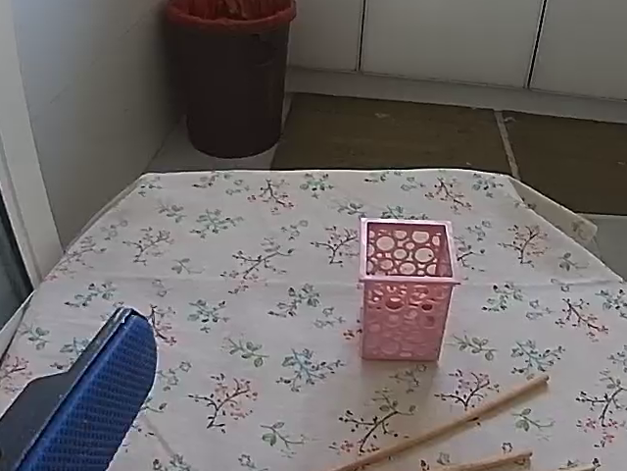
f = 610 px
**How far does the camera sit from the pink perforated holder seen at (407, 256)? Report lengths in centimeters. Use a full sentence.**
The distance from the camera to the pink perforated holder seen at (407, 256) is 52.5 cm.

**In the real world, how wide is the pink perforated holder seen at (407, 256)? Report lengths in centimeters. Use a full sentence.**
Measured across, the pink perforated holder seen at (407, 256) comes to 7.0 cm.

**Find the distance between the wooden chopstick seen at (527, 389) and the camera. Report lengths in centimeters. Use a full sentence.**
Along the camera's viewing axis, the wooden chopstick seen at (527, 389) is 48.3 cm out.

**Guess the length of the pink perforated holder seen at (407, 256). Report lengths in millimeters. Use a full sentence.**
The span of the pink perforated holder seen at (407, 256) along its longest direction is 121 mm.

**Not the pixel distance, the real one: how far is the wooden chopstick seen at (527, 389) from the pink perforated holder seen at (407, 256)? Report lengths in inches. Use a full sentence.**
distance from the wooden chopstick seen at (527, 389) to the pink perforated holder seen at (407, 256) is roughly 6.2 in

